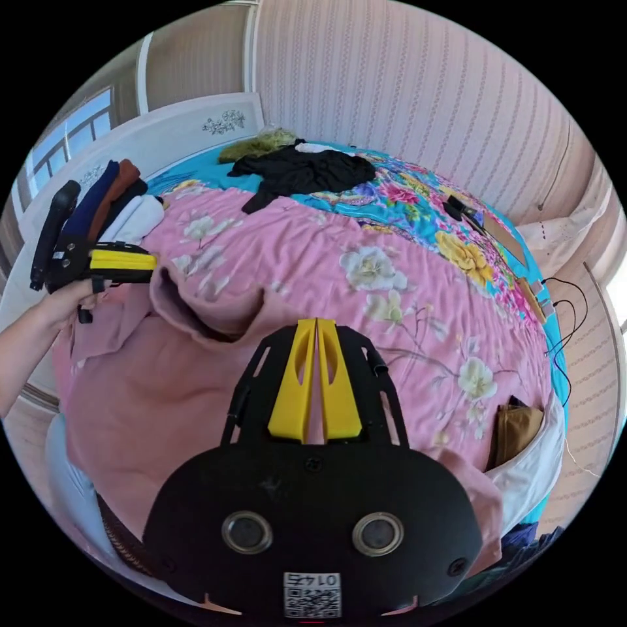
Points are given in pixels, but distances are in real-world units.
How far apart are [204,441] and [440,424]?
319mm

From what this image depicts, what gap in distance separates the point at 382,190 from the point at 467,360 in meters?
0.61

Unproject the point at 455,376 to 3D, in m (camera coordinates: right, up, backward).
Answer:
(0.219, -0.086, -0.229)

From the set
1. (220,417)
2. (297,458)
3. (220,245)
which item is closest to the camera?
(297,458)

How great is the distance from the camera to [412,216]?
44.6cm

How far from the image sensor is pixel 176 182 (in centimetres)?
56.0

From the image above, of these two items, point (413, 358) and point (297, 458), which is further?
point (413, 358)

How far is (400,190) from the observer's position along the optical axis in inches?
21.52

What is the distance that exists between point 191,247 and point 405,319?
1.486 ft

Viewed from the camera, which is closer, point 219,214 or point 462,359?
point 462,359

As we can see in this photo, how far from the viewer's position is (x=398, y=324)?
0.857 feet

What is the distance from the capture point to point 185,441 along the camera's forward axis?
6.73 inches

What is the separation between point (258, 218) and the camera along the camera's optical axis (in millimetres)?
362

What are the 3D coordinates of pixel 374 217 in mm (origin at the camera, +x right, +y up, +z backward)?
(160, 277, -431)

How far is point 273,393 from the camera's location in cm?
7.2

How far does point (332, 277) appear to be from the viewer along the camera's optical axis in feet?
0.98

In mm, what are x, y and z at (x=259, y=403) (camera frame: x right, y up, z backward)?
(-22, -33, -67)

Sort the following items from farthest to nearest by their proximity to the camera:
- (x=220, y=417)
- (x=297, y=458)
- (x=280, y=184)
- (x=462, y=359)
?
(x=280, y=184) → (x=462, y=359) → (x=220, y=417) → (x=297, y=458)

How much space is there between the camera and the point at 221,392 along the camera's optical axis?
0.688 feet

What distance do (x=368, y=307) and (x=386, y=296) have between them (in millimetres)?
40

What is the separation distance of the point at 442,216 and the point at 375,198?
25.2 centimetres

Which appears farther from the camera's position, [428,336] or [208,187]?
[208,187]

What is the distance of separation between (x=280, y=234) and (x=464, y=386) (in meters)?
0.43
